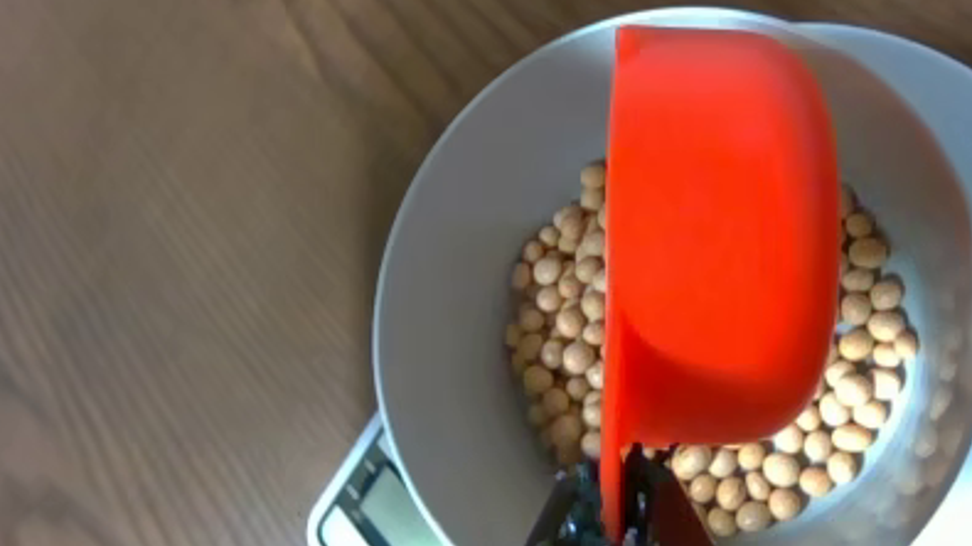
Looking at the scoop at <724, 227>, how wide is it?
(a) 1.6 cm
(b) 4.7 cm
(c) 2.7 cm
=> (c)
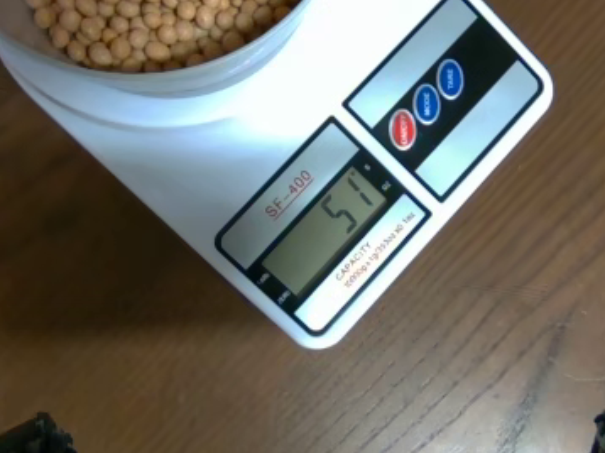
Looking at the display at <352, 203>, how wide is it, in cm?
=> 1.8 cm
